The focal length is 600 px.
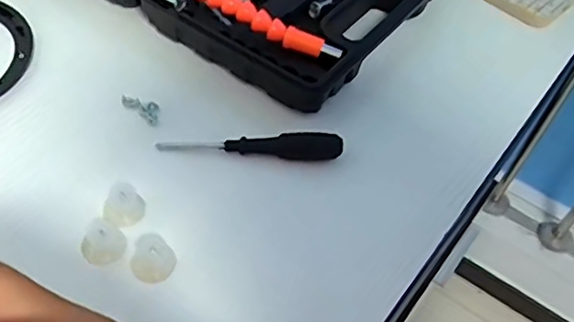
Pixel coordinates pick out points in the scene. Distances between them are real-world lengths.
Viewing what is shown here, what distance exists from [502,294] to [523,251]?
106 millimetres

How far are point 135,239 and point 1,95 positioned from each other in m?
0.15

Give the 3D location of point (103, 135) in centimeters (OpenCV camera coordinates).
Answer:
(-12.0, -1.7, 38.7)

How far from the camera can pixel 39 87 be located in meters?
0.41

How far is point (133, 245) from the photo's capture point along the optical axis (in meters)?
0.34

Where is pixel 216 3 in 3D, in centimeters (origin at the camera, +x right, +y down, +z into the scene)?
(-5.1, -11.4, 43.1)

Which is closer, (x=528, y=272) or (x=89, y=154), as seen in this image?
(x=89, y=154)

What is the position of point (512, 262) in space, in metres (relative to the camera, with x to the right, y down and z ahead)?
(0.436, 0.197, 1.202)

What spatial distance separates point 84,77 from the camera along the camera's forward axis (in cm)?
42.5

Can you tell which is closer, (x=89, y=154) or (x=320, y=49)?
(x=89, y=154)

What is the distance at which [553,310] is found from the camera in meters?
1.20

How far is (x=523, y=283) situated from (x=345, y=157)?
0.94 metres

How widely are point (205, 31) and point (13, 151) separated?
15.1 centimetres

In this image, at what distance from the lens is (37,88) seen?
409 mm

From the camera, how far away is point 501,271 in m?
1.22

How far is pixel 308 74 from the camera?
418 mm

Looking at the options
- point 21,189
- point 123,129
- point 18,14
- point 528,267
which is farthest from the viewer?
point 528,267

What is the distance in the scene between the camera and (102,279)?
0.33 meters

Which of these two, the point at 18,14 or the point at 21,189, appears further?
the point at 18,14

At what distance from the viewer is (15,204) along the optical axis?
1.145ft

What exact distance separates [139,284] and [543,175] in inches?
40.47

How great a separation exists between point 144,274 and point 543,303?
1.06 metres

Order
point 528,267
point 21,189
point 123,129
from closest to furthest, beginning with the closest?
point 21,189 < point 123,129 < point 528,267
